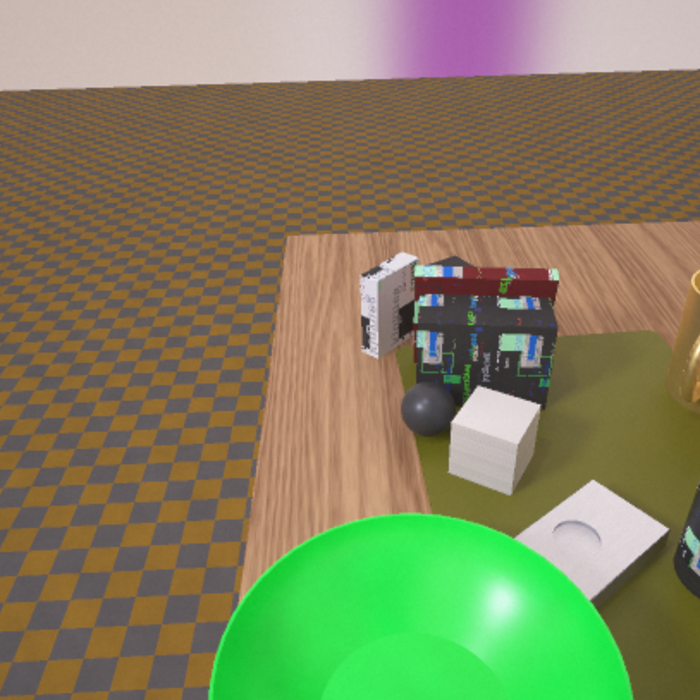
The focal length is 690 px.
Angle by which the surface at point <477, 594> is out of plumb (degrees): 50°
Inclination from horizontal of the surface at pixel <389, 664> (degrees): 0°
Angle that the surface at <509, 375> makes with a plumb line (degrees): 0°
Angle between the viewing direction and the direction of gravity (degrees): 56°
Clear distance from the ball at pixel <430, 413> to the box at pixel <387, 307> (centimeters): 8.3 cm
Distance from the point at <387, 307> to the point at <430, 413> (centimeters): 12.7 cm
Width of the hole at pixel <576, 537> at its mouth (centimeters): 2.7 cm
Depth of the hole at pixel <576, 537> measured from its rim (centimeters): 0.3 cm
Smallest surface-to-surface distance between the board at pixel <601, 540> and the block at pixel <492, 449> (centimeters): 3.3 cm
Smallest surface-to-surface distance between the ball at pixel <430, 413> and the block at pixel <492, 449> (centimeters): 1.2 cm
